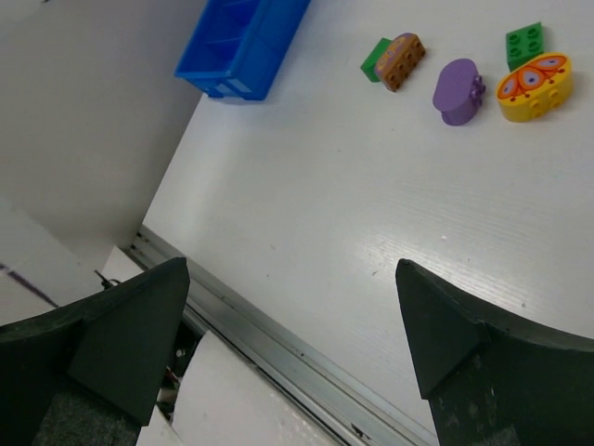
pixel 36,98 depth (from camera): 25.0 inches.
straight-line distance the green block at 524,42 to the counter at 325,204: 10.9 inches.
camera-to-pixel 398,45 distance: 17.5 inches.
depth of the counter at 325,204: 18.8 inches.
